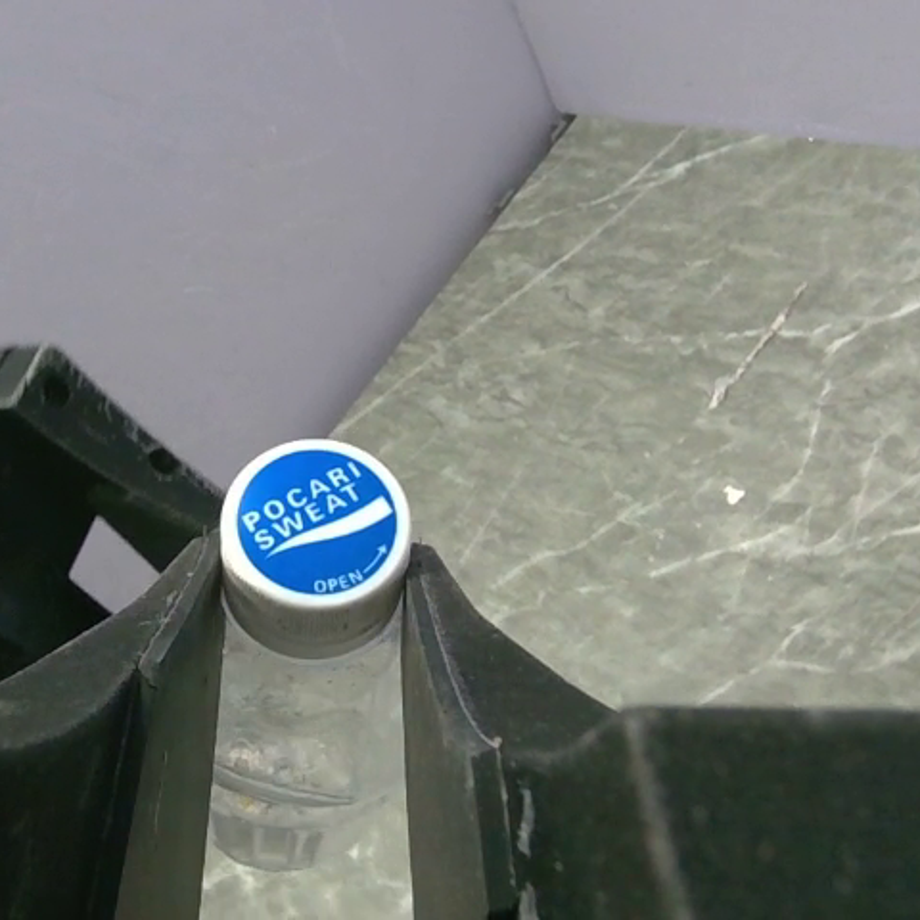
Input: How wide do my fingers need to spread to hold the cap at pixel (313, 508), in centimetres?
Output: 2.8 centimetres
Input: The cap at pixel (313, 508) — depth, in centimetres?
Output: 13.0 centimetres
